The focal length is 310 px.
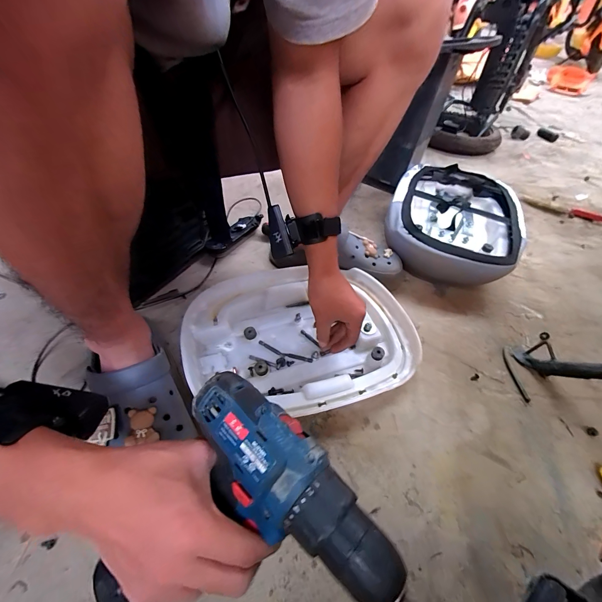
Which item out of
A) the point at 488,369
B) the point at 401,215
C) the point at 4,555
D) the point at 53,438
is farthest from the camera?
the point at 401,215

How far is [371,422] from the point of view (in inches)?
16.94

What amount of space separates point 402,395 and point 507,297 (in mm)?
355

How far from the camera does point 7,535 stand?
318mm

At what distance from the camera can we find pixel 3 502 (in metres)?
0.184

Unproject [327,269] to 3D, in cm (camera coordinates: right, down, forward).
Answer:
(3.5, -4.0, 40.1)

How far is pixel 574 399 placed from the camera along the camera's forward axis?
48.0 centimetres

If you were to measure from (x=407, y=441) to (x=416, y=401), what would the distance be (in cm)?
6.4

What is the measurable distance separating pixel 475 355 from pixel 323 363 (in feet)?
0.889

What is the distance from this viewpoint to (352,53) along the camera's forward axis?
367 millimetres

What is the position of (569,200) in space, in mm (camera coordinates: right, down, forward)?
(824, -307, 931)

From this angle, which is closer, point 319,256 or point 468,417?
point 319,256

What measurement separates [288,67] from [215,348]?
1.229 feet

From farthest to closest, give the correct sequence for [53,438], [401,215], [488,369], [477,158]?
[477,158]
[401,215]
[488,369]
[53,438]

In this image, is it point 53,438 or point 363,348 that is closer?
point 53,438

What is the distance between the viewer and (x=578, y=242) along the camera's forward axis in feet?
2.543

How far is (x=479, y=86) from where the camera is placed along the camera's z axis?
1.228m

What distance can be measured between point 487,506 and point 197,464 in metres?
0.365

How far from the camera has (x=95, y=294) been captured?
0.225 m

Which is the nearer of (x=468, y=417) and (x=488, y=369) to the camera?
(x=468, y=417)

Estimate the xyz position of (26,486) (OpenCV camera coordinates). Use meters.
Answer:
(-0.167, 0.113, 0.186)

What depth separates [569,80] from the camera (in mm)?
1871

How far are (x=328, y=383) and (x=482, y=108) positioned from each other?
1.152 meters
